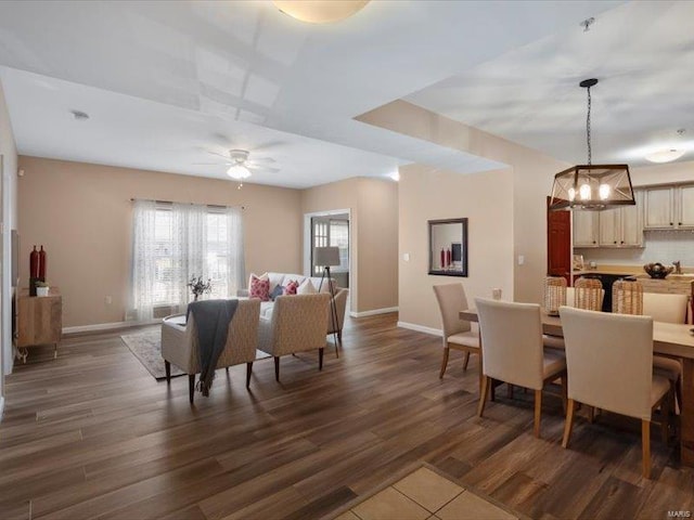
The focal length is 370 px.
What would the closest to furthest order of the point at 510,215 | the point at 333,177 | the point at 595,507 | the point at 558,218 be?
1. the point at 595,507
2. the point at 510,215
3. the point at 558,218
4. the point at 333,177

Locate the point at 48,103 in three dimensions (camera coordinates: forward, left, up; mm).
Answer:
(3469, 2813, 1476)

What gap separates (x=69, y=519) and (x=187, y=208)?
220 inches

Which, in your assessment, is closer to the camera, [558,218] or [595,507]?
[595,507]

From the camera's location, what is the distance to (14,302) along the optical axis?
4.29 meters

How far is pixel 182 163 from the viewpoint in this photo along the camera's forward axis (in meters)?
5.82

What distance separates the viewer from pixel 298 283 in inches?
216

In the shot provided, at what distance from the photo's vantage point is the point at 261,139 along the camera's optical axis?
454 centimetres

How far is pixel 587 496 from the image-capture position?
6.49 ft

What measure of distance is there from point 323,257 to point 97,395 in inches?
114

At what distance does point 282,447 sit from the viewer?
2.48 meters

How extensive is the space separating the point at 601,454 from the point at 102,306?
264 inches

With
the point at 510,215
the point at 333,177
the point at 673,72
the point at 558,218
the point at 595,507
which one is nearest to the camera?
the point at 595,507

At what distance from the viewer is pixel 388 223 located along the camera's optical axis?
297 inches

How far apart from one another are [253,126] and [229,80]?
1.76m

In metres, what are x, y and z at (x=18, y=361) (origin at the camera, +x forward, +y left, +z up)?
(4.25, 3.78, -1.17)

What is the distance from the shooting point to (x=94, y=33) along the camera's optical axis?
1833 mm

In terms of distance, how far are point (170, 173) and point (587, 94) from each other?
6.25m

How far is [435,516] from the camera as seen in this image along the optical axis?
186cm

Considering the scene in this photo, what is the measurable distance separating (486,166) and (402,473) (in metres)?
3.64

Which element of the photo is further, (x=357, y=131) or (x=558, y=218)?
(x=558, y=218)

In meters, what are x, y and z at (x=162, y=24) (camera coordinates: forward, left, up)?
(1.78, 0.89, 1.14)
